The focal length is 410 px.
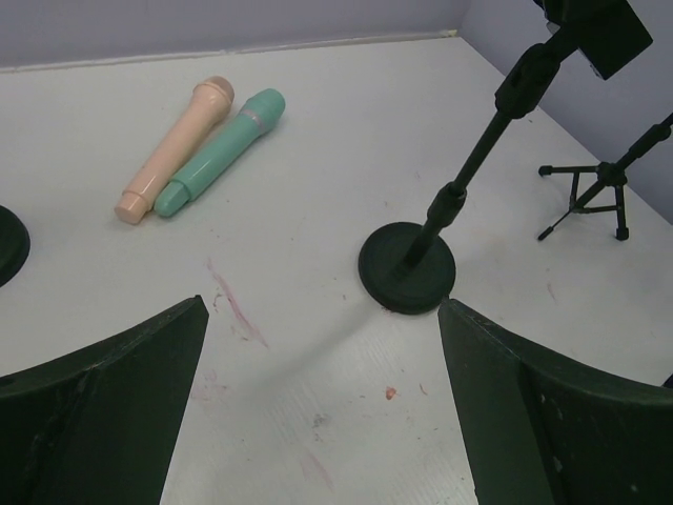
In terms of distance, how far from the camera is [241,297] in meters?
0.407

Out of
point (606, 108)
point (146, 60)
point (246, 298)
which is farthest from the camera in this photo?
point (606, 108)

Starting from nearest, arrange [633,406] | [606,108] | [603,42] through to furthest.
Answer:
[633,406]
[603,42]
[606,108]

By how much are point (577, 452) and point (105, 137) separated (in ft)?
1.788

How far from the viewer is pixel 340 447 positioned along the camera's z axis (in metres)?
0.352

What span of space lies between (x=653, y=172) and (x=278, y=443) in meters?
0.775

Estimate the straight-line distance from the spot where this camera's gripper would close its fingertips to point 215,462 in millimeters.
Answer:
241

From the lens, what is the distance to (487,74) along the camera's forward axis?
0.823 metres

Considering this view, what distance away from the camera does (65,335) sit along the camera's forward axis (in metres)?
0.345

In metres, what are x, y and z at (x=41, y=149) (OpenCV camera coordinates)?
(-0.324, -0.117, 0.443)

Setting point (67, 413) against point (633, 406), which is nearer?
point (633, 406)

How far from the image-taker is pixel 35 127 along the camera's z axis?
45.9cm

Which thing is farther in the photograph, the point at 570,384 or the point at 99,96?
the point at 99,96

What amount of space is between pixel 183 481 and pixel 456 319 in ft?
0.921

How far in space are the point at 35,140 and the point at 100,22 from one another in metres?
0.190

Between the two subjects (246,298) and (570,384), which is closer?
(570,384)

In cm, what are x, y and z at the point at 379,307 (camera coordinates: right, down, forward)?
(4.3, 5.4, 44.2)

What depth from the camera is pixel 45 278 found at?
0.367 metres

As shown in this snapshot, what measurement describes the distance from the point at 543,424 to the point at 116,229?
432 millimetres

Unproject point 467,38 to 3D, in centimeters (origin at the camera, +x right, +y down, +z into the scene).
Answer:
(28.8, -49.3, 91.9)

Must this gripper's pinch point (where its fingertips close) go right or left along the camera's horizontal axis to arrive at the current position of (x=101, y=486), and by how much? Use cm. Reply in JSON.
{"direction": "left", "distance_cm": 4.4}

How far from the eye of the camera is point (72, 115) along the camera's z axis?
0.483m

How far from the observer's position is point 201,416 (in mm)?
337

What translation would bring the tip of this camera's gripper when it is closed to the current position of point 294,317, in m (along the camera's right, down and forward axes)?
(-0.038, 0.041, 0.261)

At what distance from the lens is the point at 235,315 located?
0.395m

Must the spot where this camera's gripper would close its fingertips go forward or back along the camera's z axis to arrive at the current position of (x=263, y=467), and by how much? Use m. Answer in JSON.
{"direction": "forward", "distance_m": 0.179}

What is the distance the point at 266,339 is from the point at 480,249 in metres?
0.302
